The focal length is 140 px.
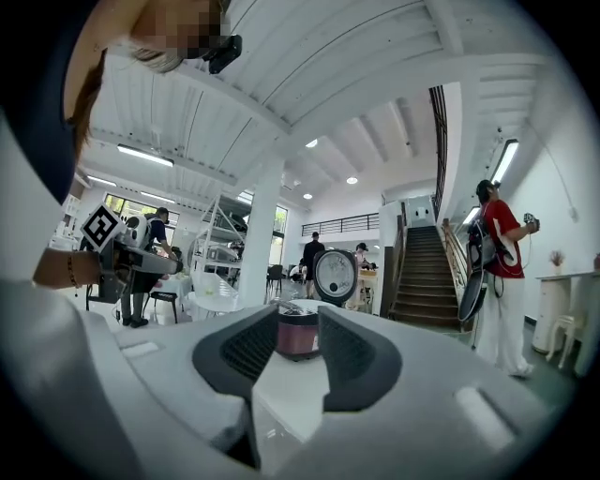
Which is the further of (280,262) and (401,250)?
(280,262)

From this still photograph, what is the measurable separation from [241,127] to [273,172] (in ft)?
2.775

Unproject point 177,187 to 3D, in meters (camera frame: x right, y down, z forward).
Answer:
(-3.660, -1.505, 3.451)

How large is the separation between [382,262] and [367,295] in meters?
0.756

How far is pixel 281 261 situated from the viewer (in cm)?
733.9

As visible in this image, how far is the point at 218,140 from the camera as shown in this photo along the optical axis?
1.878m

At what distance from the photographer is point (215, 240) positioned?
7.885 ft

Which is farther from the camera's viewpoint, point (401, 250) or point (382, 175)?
point (382, 175)

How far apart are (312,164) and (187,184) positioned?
4.702m

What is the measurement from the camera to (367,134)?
4.036m

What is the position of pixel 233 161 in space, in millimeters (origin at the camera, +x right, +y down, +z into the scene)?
(-1227, -1454, 2446)

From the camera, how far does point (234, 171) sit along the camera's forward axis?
2753mm

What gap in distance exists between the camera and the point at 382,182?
5.588 m

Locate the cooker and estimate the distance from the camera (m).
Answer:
[298,340], 0.397 m

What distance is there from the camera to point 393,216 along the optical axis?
328.6 centimetres

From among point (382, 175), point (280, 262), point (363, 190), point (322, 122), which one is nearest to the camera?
point (322, 122)

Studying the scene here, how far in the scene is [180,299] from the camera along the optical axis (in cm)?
160.7

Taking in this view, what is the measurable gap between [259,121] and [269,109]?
22.1 centimetres
